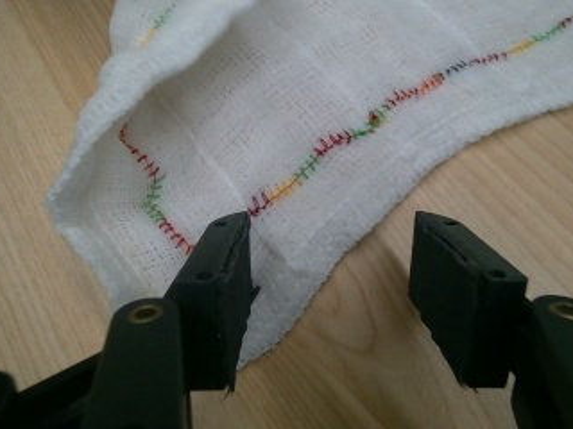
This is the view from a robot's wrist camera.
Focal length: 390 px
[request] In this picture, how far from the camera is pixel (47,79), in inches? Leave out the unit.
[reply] 5.4
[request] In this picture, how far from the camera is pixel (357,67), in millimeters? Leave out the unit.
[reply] 133
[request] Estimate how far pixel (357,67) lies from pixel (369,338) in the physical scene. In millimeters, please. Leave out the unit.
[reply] 89
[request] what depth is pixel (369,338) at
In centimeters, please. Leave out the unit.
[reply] 10.5
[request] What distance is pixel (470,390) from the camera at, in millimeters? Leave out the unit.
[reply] 99
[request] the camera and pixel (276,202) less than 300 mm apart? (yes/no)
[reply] yes
